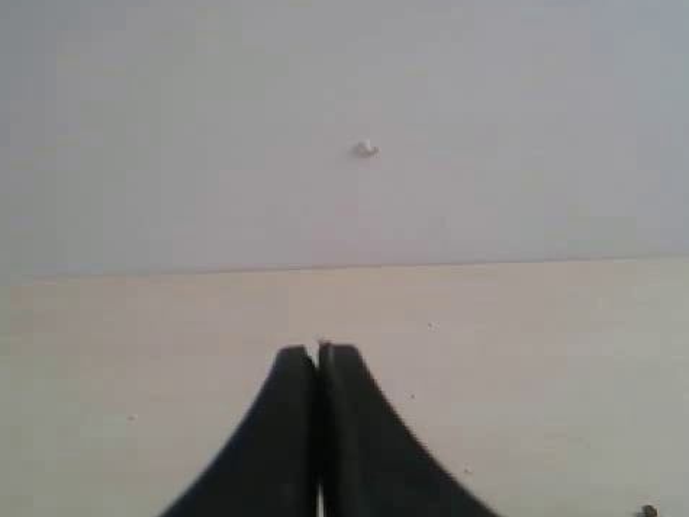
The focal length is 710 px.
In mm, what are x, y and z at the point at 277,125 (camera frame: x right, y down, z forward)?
(-61, -120, 639)

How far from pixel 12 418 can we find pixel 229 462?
1.501 ft

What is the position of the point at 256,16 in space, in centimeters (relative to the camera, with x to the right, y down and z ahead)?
(-7.5, -20.5, 59.1)

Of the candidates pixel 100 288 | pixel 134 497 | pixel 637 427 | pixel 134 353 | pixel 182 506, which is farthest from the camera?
pixel 100 288

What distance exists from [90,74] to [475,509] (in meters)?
0.59

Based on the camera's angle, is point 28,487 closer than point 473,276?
Yes

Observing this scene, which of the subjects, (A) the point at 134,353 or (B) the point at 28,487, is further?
(A) the point at 134,353

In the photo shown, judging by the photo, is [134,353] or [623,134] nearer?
[134,353]

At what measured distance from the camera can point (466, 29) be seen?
631 millimetres

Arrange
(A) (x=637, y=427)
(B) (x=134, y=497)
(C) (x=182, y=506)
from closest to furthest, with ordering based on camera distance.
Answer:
(C) (x=182, y=506) < (B) (x=134, y=497) < (A) (x=637, y=427)

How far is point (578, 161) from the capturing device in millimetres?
713

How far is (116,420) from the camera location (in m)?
0.48

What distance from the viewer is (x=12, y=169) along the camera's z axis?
613 millimetres

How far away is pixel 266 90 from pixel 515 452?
14.02 inches

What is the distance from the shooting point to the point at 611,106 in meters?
0.69

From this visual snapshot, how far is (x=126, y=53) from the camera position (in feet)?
1.92

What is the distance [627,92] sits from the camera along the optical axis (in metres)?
0.69

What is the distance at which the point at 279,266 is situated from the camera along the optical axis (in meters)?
0.71

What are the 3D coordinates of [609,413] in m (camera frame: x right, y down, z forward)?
(0.185, 0.107, 0.523)

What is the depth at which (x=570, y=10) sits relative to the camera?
2.101 ft

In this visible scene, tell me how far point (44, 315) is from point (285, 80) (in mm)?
291

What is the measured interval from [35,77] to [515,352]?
0.46m

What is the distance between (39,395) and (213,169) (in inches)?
9.70
